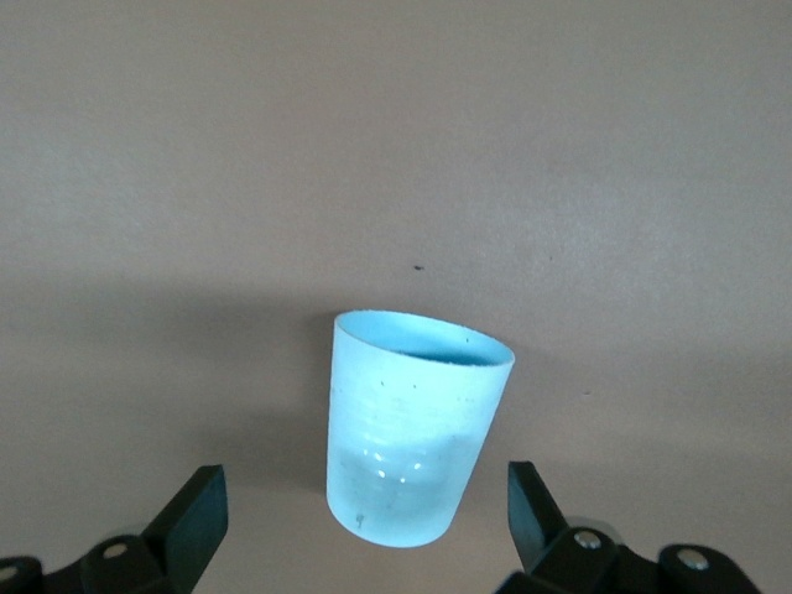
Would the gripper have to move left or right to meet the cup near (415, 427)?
right
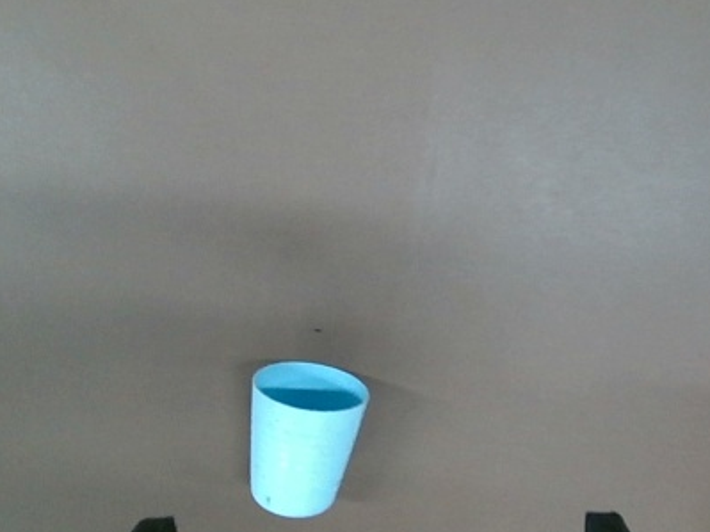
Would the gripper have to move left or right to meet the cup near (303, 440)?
left
